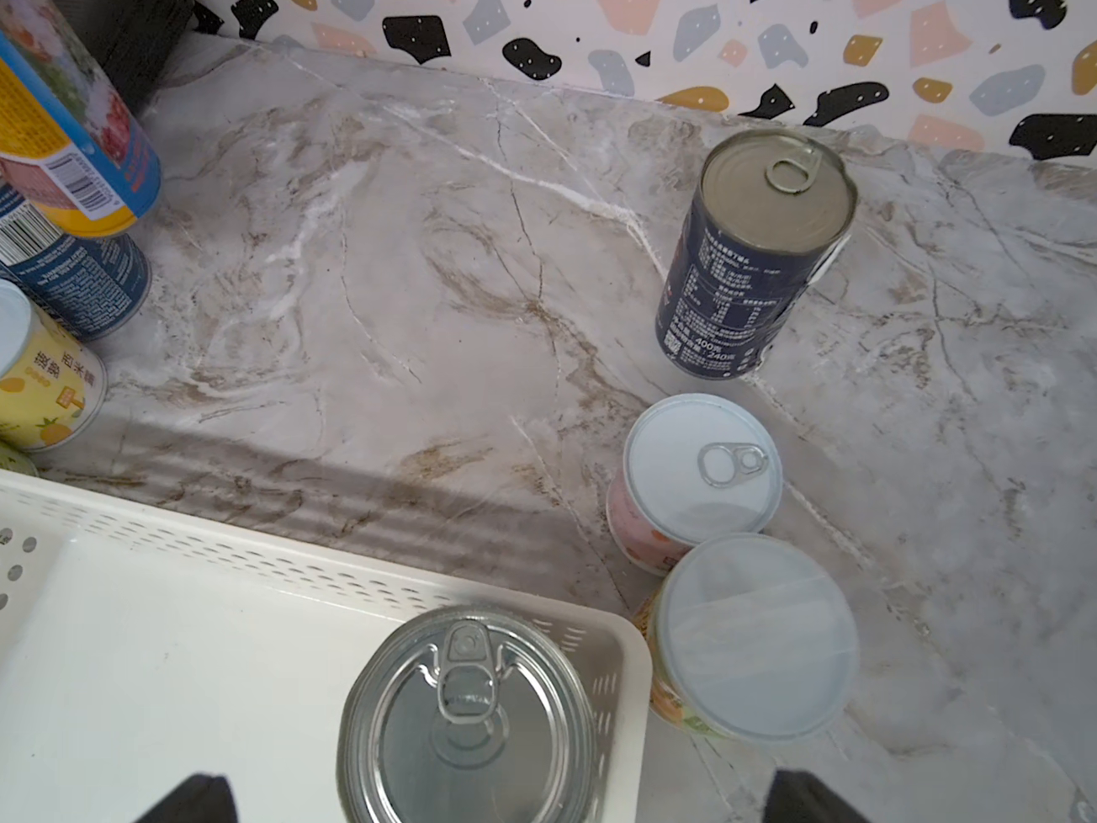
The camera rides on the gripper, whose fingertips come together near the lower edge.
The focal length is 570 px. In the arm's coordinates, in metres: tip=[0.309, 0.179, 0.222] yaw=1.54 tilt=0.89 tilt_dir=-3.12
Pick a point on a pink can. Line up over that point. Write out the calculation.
Pink can: pixel (696, 487)
Spot straight below the gripper: (524, 781)
Error right in the image ≈ 0.080 m
Error up in the image ≈ 0.117 m
Image right, in the arm's axes = (cos(yaw), sin(yaw)) = (cos(1.54), sin(1.54)) = (0.031, 1.000)
Image up, in the arm's axes = (-sin(yaw), cos(yaw)) = (-1.000, 0.031)
Move = error right × image right + error up × image up = 0.080 × (0.031, 1.000) + 0.117 × (-1.000, 0.031) = (-0.115, 0.084) m
Target = tip + move = (0.309, 0.179) + (-0.115, 0.084) = (0.194, 0.263) m
Distance to move = √((-0.115)² + 0.084²) = 0.142 m
Already lined up (within 0.02 m)? 0.142 ≥ 0.02, so no
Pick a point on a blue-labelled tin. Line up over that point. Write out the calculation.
Blue-labelled tin: pixel (776, 193)
Spot straight below the gripper: (524, 781)
Error right in the image ≈ 0.122 m
Error up in the image ≈ 0.239 m
Image right, in the arm's axes = (cos(yaw), sin(yaw)) = (cos(1.54), sin(1.54)) = (0.031, 1.000)
Image up, in the arm's axes = (-sin(yaw), cos(yaw)) = (-1.000, 0.031)
Move = error right × image right + error up × image up = 0.122 × (0.031, 1.000) + 0.239 × (-1.000, 0.031) = (-0.235, 0.129) m
Target = tip + move = (0.309, 0.179) + (-0.235, 0.129) = (0.074, 0.308) m
Distance to move = √((-0.235)² + 0.129²) = 0.268 m
Already lined up (within 0.02 m)? 0.268 ≥ 0.02, so no
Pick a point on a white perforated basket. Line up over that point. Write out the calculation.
White perforated basket: pixel (103, 645)
Spot straight below the gripper: (524, 781)
Error right in the image ≈ -0.232 m
Error up in the image ≈ 0.056 m
Image right, in the arm's axes = (cos(yaw), sin(yaw)) = (cos(1.54), sin(1.54)) = (0.031, 1.000)
Image up, in the arm's axes = (-sin(yaw), cos(yaw)) = (-1.000, 0.031)
Move = error right × image right + error up × image up = -0.232 × (0.031, 1.000) + 0.056 × (-1.000, 0.031) = (-0.063, -0.230) m
Target = tip + move = (0.309, 0.179) + (-0.063, -0.230) = (0.246, -0.051) m
Distance to move = √((-0.063)² + (-0.230)²) = 0.238 m
Already lined up (within 0.02 m)? 0.238 ≥ 0.02, so no
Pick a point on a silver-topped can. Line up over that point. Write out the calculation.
Silver-topped can: pixel (467, 764)
Spot straight below the gripper: (524, 781)
Error right in the image ≈ -0.019 m
Error up in the image ≈ 0.004 m
Image right, in the arm's axes = (cos(yaw), sin(yaw)) = (cos(1.54), sin(1.54)) = (0.031, 1.000)
Image up, in the arm's axes = (-sin(yaw), cos(yaw)) = (-1.000, 0.031)
Move = error right × image right + error up × image up = -0.019 × (0.031, 1.000) + 0.004 × (-1.000, 0.031) = (-0.005, -0.019) m
Target = tip + move = (0.309, 0.179) + (-0.005, -0.019) = (0.304, 0.160) m
Distance to move = √((-0.005)² + (-0.019)²) = 0.01965 m
Already lined up (within 0.02 m)? 0.01965 < 0.02, so yes
